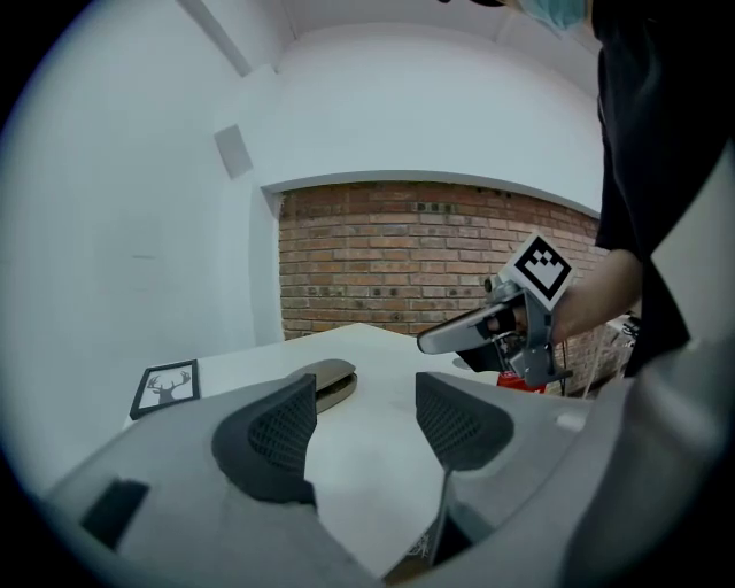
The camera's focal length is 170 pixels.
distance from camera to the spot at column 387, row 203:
78 cm
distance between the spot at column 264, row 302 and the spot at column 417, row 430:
79 cm
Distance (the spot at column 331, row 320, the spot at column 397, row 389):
57 cm
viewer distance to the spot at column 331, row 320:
84 cm
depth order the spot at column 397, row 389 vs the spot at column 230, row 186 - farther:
The spot at column 230, row 186
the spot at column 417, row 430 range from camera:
22 cm
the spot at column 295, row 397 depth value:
7 cm
